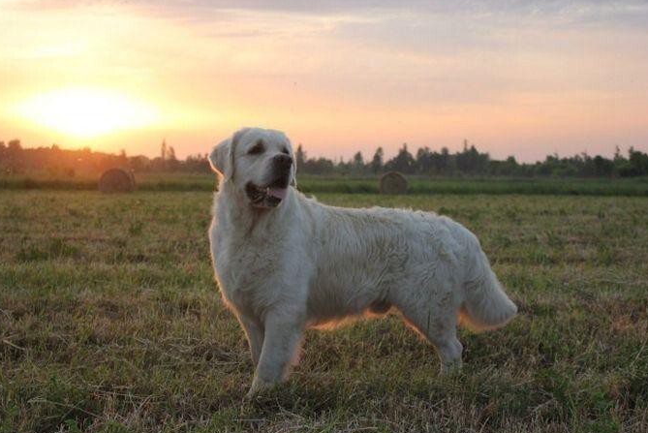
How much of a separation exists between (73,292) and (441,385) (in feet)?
14.8

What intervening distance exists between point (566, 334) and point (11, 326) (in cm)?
493

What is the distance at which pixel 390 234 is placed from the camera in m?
5.57

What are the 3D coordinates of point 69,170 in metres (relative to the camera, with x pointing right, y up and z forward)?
(-14.31, 2.61, 38.04)

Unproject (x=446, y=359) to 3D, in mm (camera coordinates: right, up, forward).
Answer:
(976, -1147, 5443)

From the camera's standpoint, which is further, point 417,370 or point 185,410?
point 417,370

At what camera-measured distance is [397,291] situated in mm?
5447

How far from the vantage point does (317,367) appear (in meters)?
5.36

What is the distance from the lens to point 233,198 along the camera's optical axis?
5022 mm

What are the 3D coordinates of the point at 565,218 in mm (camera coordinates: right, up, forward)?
(6918, -56, 19539)

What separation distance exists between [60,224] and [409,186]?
86.8ft

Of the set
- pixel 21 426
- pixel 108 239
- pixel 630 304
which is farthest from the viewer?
pixel 108 239

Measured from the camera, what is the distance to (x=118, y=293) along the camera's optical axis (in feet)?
24.4

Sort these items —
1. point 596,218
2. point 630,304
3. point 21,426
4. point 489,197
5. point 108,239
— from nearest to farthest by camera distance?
point 21,426
point 630,304
point 108,239
point 596,218
point 489,197

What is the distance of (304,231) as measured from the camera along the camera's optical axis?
17.0 feet

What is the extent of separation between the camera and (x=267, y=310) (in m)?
4.88

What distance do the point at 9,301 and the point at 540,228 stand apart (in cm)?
1270

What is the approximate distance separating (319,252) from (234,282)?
73 cm

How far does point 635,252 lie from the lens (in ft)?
39.2

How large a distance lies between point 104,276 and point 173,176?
3753 centimetres

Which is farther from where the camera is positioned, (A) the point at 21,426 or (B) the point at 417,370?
(B) the point at 417,370

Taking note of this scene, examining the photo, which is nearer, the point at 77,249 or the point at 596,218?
the point at 77,249

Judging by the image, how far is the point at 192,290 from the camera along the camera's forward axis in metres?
7.85
